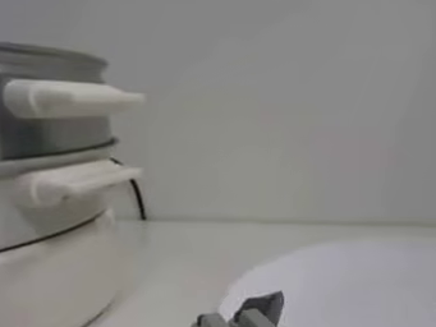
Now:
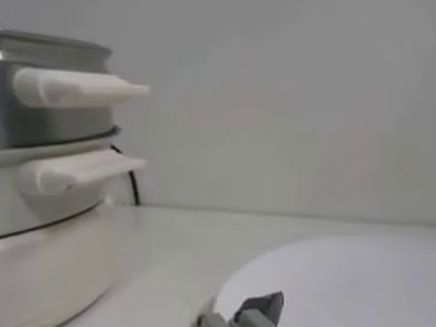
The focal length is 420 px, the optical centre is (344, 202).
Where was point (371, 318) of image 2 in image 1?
[379, 321]
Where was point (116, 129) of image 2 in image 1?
[115, 140]
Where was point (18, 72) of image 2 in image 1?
[9, 83]
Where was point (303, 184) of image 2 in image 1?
[308, 191]
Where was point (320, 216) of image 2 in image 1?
[326, 222]
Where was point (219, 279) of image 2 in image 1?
[224, 288]
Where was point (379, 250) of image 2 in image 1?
[386, 253]
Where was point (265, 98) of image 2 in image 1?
[266, 107]
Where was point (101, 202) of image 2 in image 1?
[101, 214]
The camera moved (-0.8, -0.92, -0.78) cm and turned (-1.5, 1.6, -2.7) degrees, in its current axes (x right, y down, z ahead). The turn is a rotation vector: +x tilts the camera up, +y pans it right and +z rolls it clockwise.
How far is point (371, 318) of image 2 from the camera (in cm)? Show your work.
Match in image 1: (379, 321)
Lens distortion: small
Corrected for the turn = (379, 321) rotated by (1.5, -1.6, 2.7) degrees = (362, 310)
Shift in x = 362 - 371 = -9 px, too small to triangulate
Depth ≈ 37.3 cm
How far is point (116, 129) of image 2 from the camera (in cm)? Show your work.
Match in image 1: (115, 140)
Lens distortion: small
Corrected for the turn = (115, 140) rotated by (1.5, -1.6, 2.7) degrees = (102, 116)
Shift in x = 102 - 116 = -14 px
Pixels from centre = 102 - 344 = -242 px
Depth = (focal length × move right - pixels from centre × move ahead) / shift = (420 × (-0.8) - (-242) × (-0.78)) / (-14) = (-336 - 188.76) / (-14) = -524.76 / (-14) = 37.5 cm
